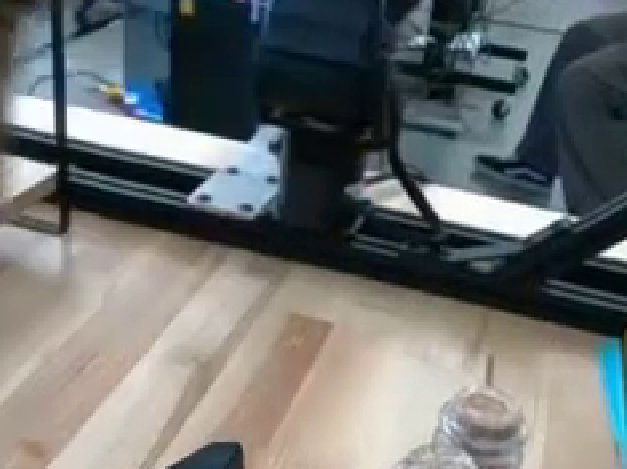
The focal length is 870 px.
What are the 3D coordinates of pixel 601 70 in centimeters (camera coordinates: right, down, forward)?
(72.0, -40.5, 216.4)

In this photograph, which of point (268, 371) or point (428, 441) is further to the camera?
point (268, 371)

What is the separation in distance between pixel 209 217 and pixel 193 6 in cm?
191.6

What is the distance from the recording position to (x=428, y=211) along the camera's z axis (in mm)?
599

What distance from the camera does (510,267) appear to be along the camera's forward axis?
0.551 meters

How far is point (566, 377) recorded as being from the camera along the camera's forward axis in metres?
0.497

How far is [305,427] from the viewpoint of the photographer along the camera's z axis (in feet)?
1.425

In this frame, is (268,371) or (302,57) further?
(302,57)

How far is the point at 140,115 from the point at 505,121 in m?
1.415

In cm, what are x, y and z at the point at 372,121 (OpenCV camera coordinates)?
(3.7, -6.8, 54.0)

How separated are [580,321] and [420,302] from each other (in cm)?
10.4

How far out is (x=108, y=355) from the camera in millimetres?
473

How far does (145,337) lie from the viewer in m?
0.492

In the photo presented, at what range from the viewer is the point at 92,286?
0.537 metres

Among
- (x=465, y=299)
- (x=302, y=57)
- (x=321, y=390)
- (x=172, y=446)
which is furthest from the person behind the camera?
(x=465, y=299)

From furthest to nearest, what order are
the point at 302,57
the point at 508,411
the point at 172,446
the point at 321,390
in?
the point at 302,57 > the point at 321,390 > the point at 172,446 > the point at 508,411

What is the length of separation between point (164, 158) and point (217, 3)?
177.5 centimetres

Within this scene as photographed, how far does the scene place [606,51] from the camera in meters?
2.182

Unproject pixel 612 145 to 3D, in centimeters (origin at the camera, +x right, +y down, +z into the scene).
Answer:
(74.9, -22.1, 215.1)

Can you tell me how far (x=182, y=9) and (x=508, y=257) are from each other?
6.616 feet

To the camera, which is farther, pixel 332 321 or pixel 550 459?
pixel 332 321

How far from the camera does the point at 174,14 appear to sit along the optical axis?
243.8 cm

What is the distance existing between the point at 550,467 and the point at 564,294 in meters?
0.152
